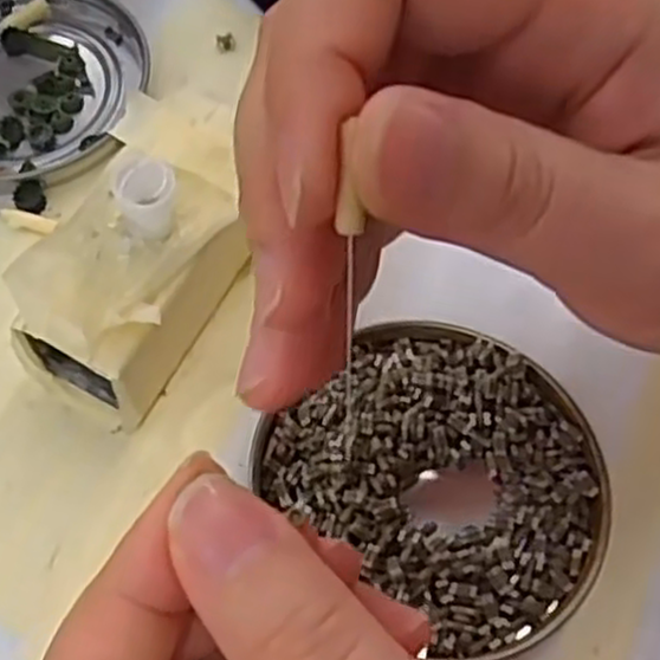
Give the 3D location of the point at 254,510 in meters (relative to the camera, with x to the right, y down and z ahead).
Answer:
(-0.012, 0.027, 0.138)

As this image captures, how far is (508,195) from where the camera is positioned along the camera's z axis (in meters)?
0.129

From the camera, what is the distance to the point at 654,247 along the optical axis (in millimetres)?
138

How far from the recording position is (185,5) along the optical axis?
0.288 metres

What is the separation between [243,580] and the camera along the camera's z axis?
13.1cm

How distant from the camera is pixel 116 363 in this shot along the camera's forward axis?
19.7 cm

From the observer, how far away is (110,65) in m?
0.274

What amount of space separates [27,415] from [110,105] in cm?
10.1

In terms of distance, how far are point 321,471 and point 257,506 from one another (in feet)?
0.241

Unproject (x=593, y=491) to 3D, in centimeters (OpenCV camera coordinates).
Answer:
(5.8, 3.6, 21.1)

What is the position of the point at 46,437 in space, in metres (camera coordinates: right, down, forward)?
(-0.072, 0.027, 0.222)

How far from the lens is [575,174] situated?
5.24 inches

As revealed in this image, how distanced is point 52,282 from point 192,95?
0.067 m

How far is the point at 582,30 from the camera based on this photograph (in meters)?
0.136

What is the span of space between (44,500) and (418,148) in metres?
0.141

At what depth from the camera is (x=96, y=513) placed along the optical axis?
21.4 centimetres

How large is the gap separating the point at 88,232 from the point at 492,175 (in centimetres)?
11.6
